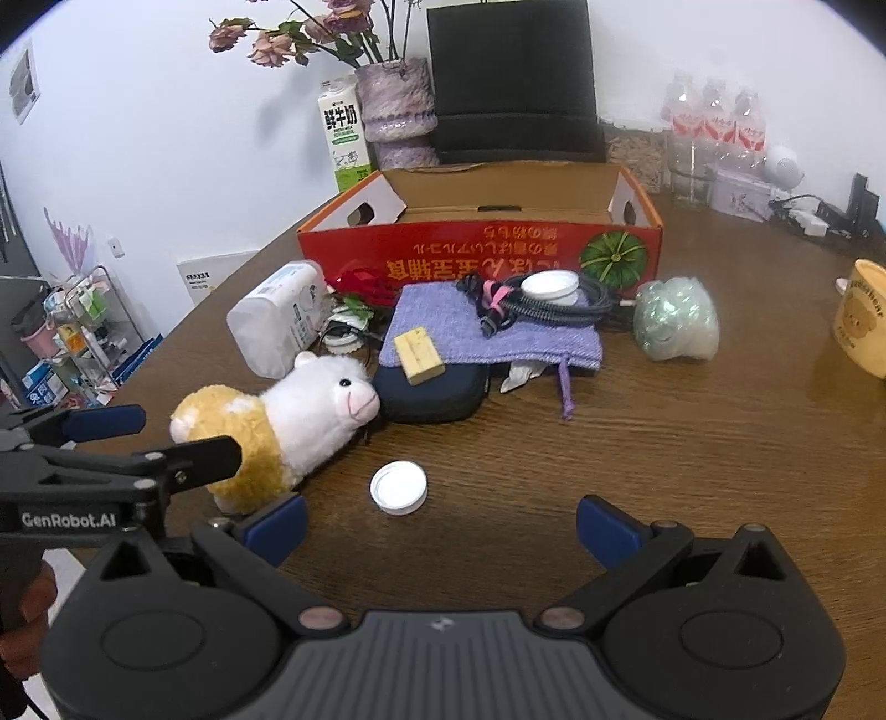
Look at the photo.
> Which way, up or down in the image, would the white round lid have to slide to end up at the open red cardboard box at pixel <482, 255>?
Up
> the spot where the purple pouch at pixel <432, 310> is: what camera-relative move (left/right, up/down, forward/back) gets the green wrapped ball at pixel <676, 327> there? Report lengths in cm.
Left 16 centimeters, then up 2 centimeters, then forward 5 centimeters
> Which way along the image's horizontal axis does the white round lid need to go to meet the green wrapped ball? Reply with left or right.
Right
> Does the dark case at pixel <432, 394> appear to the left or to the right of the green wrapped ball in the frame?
Left
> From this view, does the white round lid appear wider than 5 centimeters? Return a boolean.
False
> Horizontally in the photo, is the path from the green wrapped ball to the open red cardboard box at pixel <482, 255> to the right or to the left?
Left
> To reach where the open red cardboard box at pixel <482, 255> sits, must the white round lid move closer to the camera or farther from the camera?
Farther
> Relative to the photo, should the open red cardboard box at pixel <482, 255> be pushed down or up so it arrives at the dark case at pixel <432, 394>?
Down
